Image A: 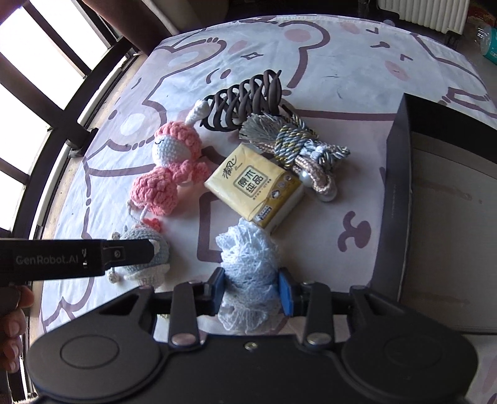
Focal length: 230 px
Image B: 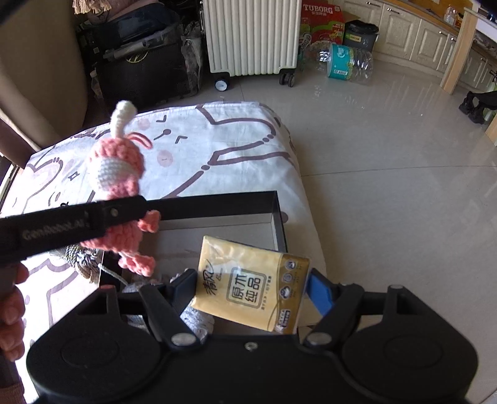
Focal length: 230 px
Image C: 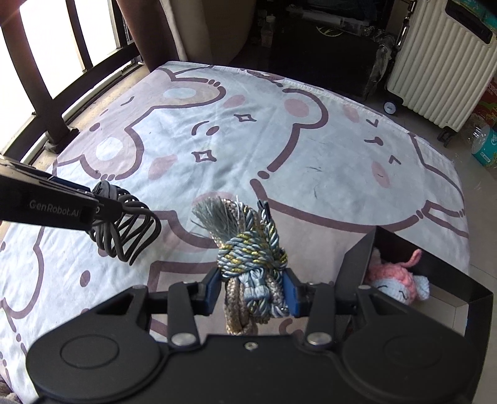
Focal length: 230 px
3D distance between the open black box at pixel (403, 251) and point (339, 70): 678mm
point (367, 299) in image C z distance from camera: 75mm
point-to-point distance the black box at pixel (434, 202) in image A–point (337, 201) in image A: 101mm
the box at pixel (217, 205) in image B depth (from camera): 267mm
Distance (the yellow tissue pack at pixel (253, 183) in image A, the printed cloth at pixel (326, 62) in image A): 225mm
